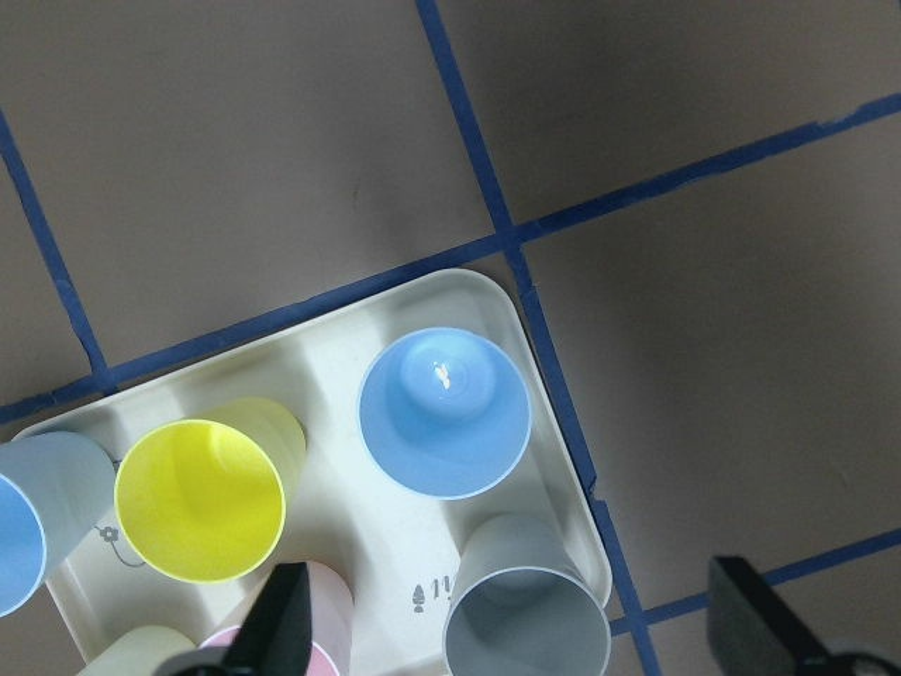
[request] If the arm picks up the grey cup at 524,620 and sets it down on the yellow cup at 197,489, is its sideways motion in the image rightward?
[reply] no
[request] Going straight to the yellow cup at 197,489 from the grey cup at 524,620, does the wrist move toward the image's right or left side?
[reply] left
